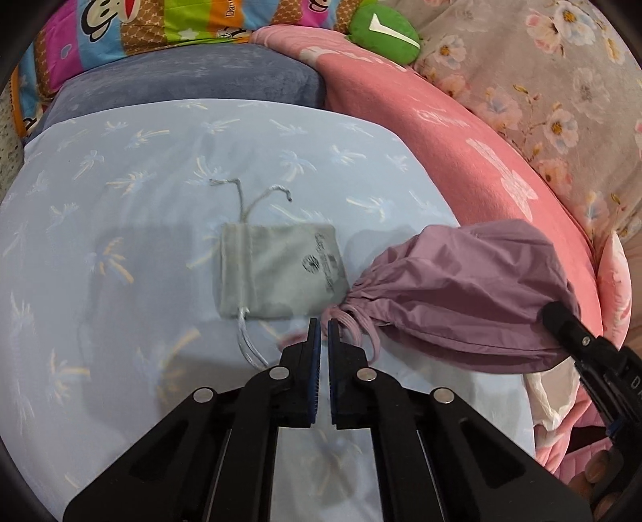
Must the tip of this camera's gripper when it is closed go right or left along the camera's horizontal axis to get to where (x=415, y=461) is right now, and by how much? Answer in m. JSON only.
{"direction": "right", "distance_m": 0.021}

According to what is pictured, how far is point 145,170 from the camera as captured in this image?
18.2cm

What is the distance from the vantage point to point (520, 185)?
0.445 metres

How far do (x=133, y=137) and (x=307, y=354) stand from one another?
313mm

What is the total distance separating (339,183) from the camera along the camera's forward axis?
256 millimetres

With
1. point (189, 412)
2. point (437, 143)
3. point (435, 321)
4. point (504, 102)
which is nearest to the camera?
point (189, 412)

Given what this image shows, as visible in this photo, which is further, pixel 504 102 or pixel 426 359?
pixel 504 102

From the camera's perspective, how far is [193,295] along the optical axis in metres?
0.148

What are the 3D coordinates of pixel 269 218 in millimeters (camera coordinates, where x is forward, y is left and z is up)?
(201, 48, 37)

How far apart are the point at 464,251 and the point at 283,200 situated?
0.157 m

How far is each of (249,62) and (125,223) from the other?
568mm

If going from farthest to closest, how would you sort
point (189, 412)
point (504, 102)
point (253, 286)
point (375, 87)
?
point (504, 102) → point (375, 87) → point (253, 286) → point (189, 412)

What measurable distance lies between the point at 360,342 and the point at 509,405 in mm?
204

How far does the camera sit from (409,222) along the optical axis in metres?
0.263

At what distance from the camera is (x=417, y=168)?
1.144 feet

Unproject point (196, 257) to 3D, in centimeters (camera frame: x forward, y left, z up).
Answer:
(16.2, 9.5, 0.4)

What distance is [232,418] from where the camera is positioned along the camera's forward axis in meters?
0.062

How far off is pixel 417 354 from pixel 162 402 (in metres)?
0.184

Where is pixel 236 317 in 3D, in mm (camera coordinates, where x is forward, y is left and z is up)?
(152, 59, -36)

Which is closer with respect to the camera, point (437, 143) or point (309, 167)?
point (309, 167)

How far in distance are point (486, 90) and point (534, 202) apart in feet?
2.065

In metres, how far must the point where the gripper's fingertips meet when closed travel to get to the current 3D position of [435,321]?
0.067

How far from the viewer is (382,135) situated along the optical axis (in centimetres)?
37.2

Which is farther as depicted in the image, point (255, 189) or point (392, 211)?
point (392, 211)

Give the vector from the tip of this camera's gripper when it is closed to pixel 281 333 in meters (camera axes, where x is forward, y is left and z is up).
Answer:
(0.026, 0.030, -0.012)

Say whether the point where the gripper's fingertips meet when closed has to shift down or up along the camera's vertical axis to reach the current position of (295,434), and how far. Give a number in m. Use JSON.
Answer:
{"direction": "down", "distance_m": 0.071}

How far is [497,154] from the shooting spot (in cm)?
50.2
